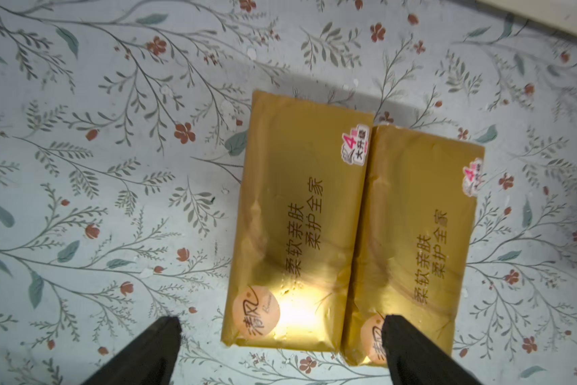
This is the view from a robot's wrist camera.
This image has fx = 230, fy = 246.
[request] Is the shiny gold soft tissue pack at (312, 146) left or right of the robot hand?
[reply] right
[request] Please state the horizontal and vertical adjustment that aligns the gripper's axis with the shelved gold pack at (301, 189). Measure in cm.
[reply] 0.9cm right, then 3.0cm up
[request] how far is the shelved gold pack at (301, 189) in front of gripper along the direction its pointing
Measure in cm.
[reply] roughly 6.5cm
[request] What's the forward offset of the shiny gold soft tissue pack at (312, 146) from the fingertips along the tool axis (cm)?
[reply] roughly 7.8cm
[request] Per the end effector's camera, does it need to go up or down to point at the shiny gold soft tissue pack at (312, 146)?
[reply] up
